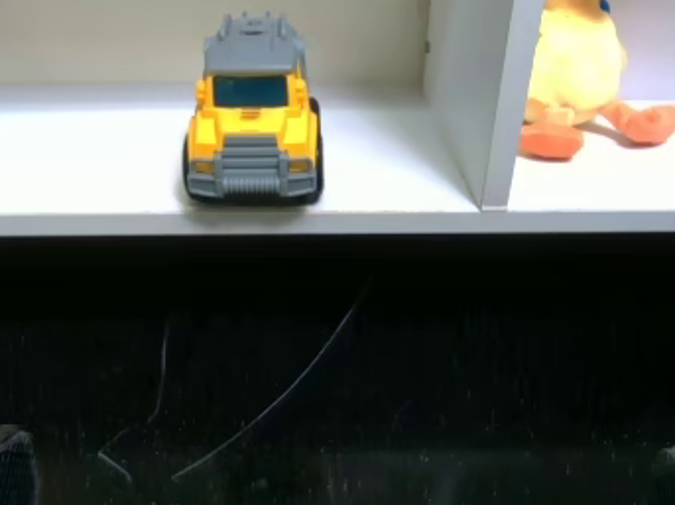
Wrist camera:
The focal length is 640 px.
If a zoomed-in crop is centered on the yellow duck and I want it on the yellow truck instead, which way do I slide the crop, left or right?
left
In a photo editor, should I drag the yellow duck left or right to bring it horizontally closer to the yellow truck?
left
